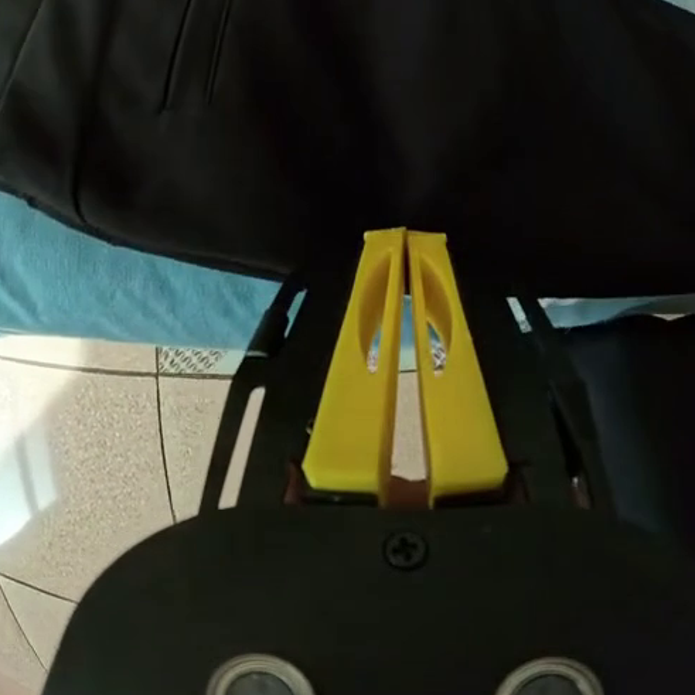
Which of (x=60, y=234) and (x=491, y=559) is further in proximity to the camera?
(x=60, y=234)

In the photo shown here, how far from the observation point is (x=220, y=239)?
256mm

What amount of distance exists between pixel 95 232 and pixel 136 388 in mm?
1096

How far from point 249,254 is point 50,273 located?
0.611 feet

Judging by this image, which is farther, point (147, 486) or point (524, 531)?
point (147, 486)

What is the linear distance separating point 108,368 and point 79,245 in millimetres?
1110

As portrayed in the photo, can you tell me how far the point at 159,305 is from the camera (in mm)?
289

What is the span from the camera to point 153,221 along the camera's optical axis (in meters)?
0.249

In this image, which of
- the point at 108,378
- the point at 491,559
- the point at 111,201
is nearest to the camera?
the point at 491,559

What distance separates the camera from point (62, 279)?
0.925ft

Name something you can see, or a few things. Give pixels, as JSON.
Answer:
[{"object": "black pants", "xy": [401, 70]}]

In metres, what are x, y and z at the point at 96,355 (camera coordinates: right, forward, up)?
(-0.830, 1.206, -0.066)

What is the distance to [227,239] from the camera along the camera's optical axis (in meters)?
0.256

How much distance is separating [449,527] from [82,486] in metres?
1.597

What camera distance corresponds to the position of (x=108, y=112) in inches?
8.69

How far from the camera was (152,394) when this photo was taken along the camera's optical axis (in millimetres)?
1219

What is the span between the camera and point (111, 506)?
49.01 inches

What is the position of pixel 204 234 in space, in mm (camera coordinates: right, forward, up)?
(-98, 254, 72)
